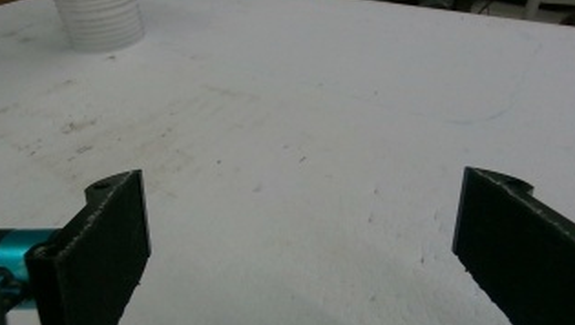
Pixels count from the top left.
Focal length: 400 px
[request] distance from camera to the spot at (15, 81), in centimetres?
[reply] 30.5
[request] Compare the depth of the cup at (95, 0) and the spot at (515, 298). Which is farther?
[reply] cup at (95, 0)
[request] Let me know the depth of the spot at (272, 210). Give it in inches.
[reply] 7.1
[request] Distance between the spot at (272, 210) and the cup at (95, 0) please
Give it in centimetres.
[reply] 26.3
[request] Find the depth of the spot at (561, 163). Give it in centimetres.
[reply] 20.4
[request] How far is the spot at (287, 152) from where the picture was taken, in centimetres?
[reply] 21.7
